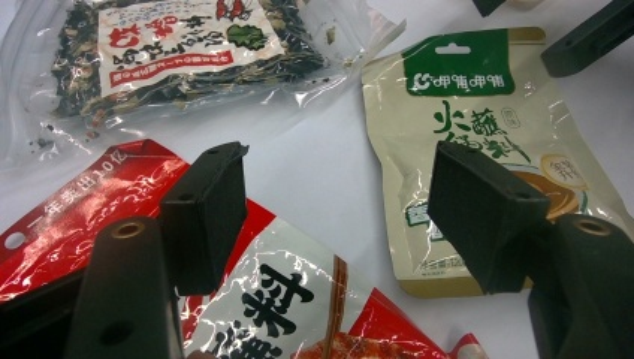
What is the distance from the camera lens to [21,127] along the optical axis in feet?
0.611

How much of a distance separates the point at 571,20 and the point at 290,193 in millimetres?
302

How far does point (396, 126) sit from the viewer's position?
0.685ft

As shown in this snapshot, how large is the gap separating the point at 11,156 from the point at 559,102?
33.8 centimetres

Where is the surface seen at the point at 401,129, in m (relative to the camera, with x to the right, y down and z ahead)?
(0.054, -0.032, 0.207)

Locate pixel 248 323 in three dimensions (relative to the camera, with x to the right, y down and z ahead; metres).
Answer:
(-0.028, 0.060, 0.134)

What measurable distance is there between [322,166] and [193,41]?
0.421 feet

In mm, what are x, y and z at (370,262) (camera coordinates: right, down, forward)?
(26, 40, 159)

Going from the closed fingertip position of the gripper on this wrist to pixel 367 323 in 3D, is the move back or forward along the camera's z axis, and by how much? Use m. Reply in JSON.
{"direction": "forward", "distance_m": 0.021}

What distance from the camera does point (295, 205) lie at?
0.174 metres

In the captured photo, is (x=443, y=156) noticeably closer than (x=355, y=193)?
Yes

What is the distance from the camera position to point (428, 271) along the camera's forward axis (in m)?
0.145

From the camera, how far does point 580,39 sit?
0.156 m

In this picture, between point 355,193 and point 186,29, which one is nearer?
point 355,193

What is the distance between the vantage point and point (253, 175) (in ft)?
0.603

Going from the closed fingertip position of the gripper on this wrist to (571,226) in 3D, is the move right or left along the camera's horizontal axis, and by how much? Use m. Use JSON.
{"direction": "right", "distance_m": 0.050}

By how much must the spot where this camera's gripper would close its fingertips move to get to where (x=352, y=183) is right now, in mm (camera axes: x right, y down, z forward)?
(15, 6, 76)

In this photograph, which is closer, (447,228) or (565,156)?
(447,228)

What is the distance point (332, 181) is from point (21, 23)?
0.851 ft

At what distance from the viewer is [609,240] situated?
0.213 feet

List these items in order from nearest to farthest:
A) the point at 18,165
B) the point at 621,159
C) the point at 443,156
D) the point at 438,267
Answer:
the point at 443,156 < the point at 438,267 < the point at 18,165 < the point at 621,159

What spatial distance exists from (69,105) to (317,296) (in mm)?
185

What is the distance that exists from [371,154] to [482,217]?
0.116 meters

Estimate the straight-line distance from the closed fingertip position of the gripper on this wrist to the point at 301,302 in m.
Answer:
0.064

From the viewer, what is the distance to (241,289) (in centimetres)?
14.1

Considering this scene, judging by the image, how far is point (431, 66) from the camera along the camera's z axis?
21.9cm

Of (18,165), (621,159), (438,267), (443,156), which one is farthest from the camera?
(621,159)
